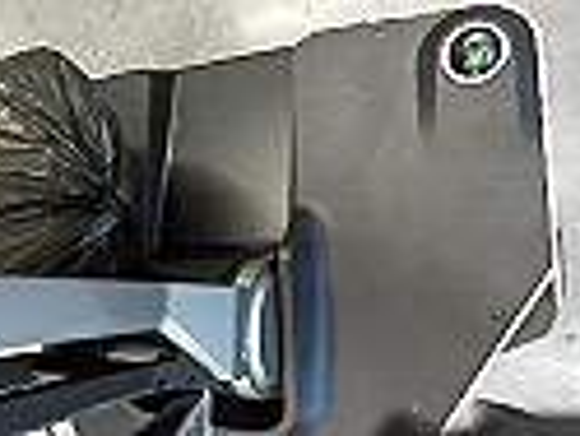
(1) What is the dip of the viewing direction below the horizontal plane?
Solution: 71°.
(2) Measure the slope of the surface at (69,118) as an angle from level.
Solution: 75°.
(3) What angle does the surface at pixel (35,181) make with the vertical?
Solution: 45°.
